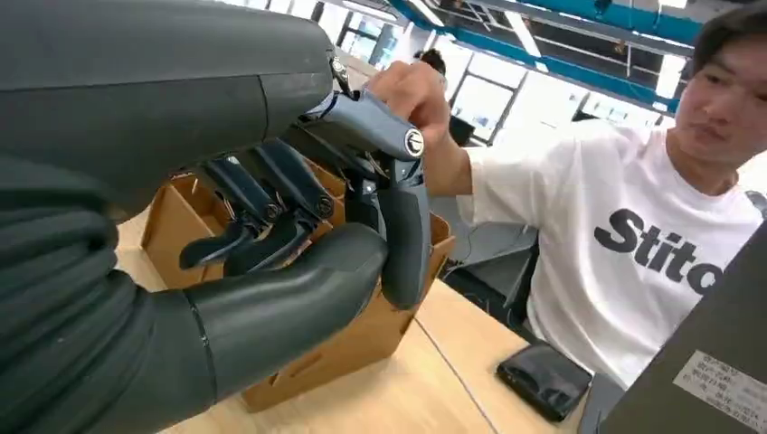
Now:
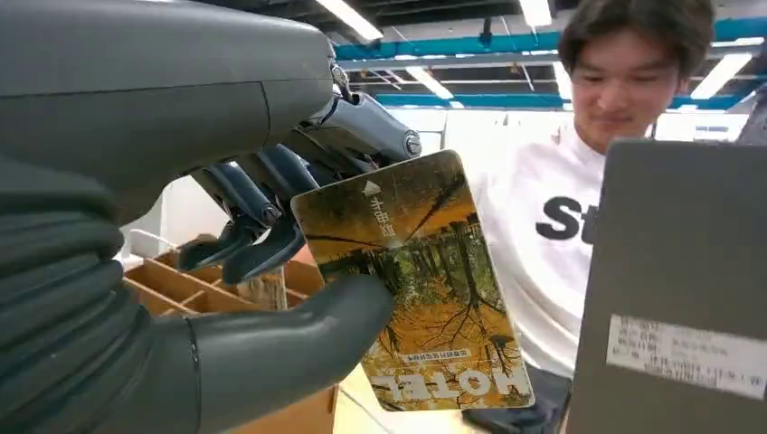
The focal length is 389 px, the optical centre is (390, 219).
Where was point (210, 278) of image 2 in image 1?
hidden
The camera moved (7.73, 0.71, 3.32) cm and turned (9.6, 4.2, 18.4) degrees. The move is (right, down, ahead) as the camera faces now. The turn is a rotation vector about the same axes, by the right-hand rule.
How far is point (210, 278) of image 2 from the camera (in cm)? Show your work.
Same point in image 1: hidden, so can't triangulate
Estimated depth ≈ 35.0 cm
